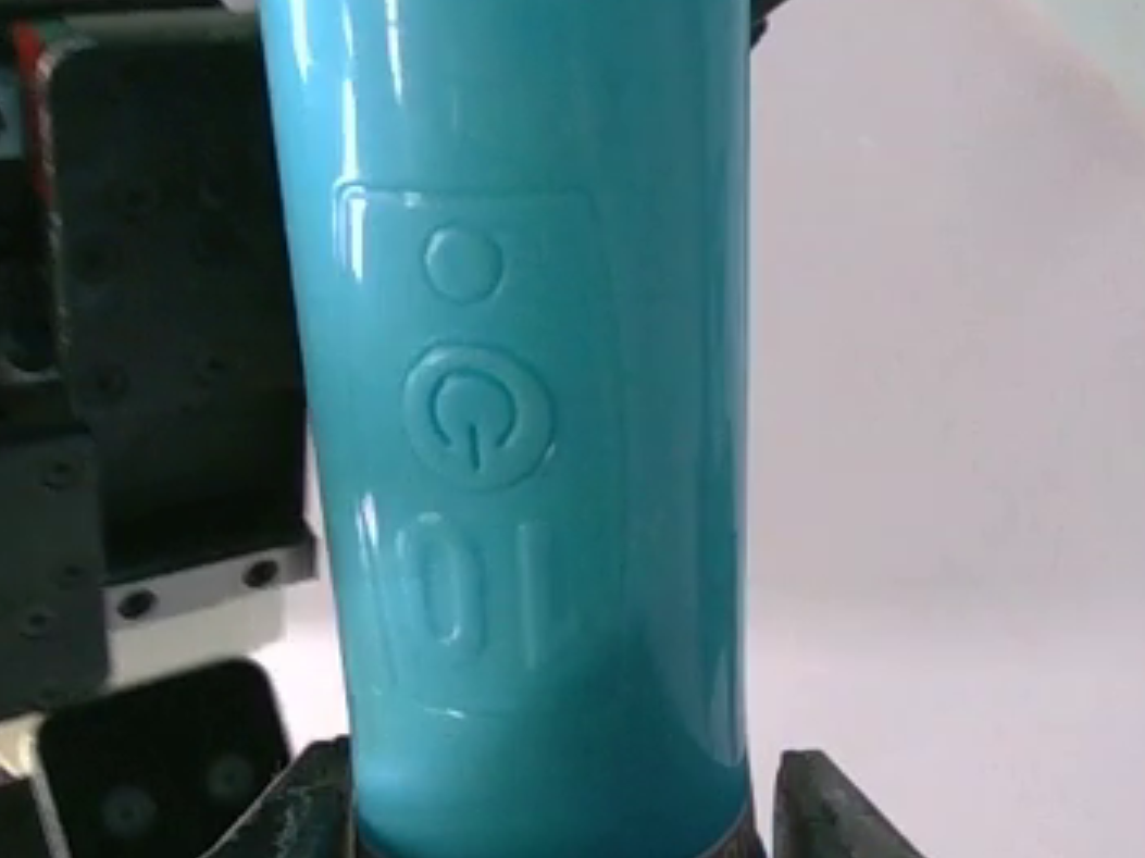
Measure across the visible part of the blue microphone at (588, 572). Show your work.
Real size ≈ 3.1 cm
Edge pixels: (335, 581), (739, 568)
Apparent size = √((739 − 335)² + (581 − 568)²) = 404 px
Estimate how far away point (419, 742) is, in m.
0.109
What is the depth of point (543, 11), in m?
0.086
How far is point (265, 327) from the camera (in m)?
0.187
